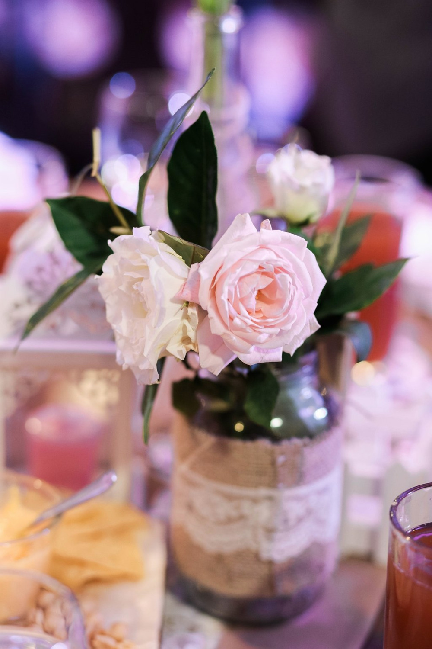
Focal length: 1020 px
Judging by depth only, is the glass mason jar nearer to the viewer than the clear glass bottle? Answer yes or no.
=> Yes
Work out how far the pink candle is from the camera's viewpoint. (in inches)
=> 27.9 in
what is distance of the red drink glass located at x=382, y=229 to the camera
(in inches)
=> 30.2 in
Give me the depth of the metal spoon. (in inches)
=> 23.6 in
how far away is the flower arrangement from the camera in this shot
(in inches)
=> 18.9 in
Is pixel x=68, y=206 further away from the camera than pixel x=247, y=296? Answer yes or no.
=> Yes
what is distance of pixel x=323, y=169 to the camera
(in inches)
=> 22.3 in
